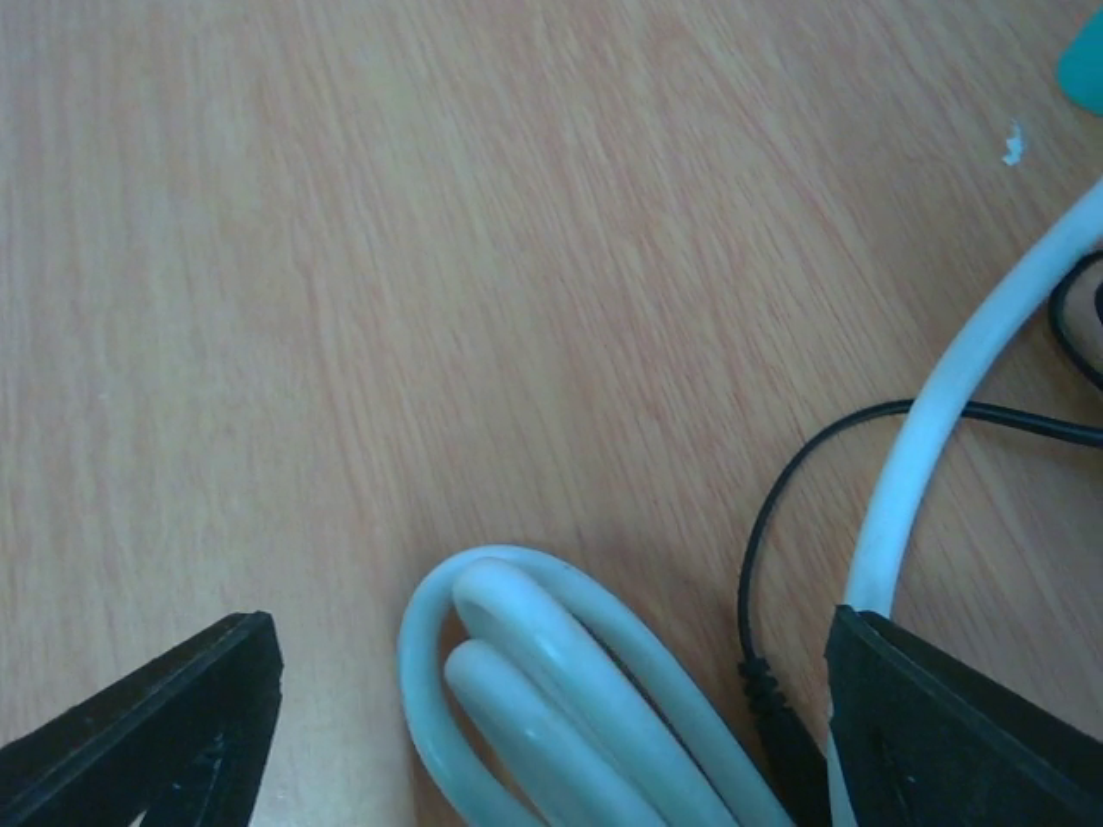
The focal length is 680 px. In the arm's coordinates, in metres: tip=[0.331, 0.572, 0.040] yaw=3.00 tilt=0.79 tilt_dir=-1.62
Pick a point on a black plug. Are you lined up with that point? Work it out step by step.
Black plug: pixel (798, 765)
Going straight down, the gripper lands at: (550, 648)
Offset right in the picture: about 0.037 m
Offset up in the picture: about -0.018 m
Picture right, in the arm's axes = (cos(yaw), sin(yaw)) = (cos(3.00), sin(3.00)) = (-0.990, 0.141)
Picture up, in the arm's axes = (-sin(yaw), cos(yaw)) = (-0.141, -0.990)
Move = offset right * picture right + offset up * picture up = 0.037 * (-0.990, 0.141) + (-0.018) * (-0.141, -0.990) = (-0.034, 0.023) m
Target = tip + move = (0.331, 0.572) + (-0.034, 0.023) = (0.297, 0.595) m
Distance to move = sqrt((-0.034)^2 + 0.023^2) = 0.041 m
Lined up (within 0.02 m)? 0.041 >= 0.02, so no
